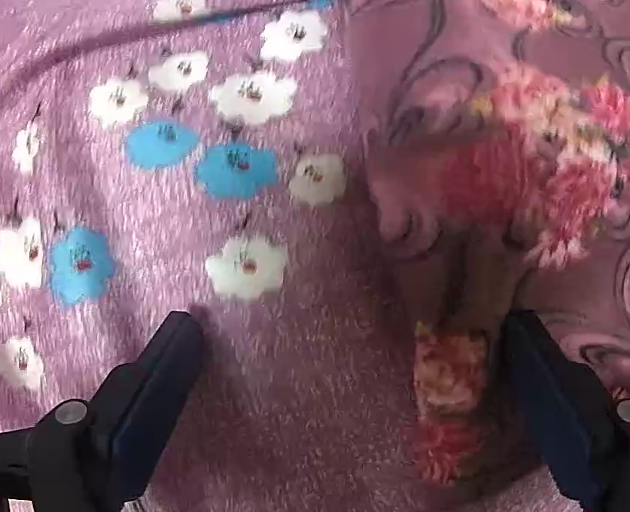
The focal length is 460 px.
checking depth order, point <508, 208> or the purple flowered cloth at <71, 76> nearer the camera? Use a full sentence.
In the depth comparison of point <508, 208> and the purple flowered cloth at <71, 76>, the closer one is point <508, 208>.
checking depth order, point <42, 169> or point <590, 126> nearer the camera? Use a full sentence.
In the depth comparison of point <42, 169> and point <590, 126>, the closer one is point <590, 126>.
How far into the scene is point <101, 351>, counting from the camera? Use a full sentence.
In this image, the depth of point <101, 351> is roughly 11.5 centimetres.
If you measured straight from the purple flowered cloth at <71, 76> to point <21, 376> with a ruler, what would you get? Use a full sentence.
From the purple flowered cloth at <71, 76> to point <21, 376> it is 10.1 centimetres.
